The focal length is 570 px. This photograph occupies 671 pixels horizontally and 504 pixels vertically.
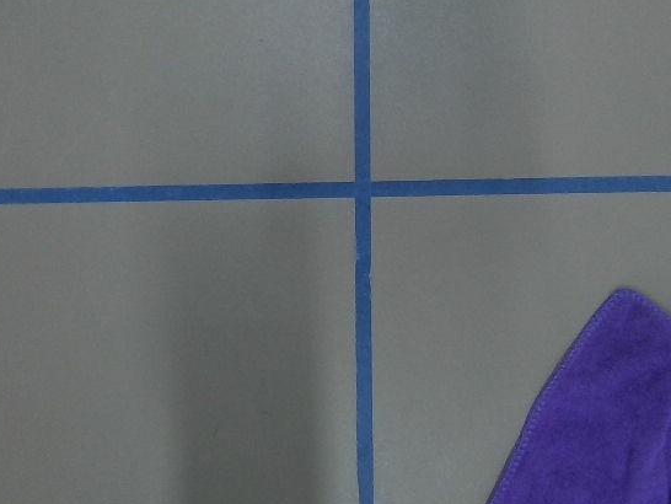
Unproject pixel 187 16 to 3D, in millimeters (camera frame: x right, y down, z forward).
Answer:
(-95, -151, 367)

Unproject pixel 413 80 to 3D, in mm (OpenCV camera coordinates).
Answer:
(49, -108, 355)

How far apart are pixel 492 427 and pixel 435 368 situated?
1.96 inches

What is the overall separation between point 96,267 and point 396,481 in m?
0.230

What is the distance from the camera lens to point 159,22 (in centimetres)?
36.8

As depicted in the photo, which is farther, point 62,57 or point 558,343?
point 62,57

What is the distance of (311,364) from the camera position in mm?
354

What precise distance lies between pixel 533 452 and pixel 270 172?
9.35 inches

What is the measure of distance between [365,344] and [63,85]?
0.255 m

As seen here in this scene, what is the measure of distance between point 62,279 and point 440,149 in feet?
0.829

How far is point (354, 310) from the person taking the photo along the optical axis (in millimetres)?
353

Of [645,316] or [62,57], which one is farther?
[62,57]

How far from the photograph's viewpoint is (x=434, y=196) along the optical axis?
352 millimetres

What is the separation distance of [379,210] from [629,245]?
0.511ft

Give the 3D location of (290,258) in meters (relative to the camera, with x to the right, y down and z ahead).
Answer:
(-0.028, 0.004, 0.357)

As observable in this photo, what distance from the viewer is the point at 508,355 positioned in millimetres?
347

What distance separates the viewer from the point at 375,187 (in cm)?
35.5

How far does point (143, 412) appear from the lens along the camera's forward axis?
0.361 metres

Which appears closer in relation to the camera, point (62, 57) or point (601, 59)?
point (601, 59)

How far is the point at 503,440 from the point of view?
34.6 centimetres

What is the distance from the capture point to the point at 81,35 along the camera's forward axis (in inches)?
14.64
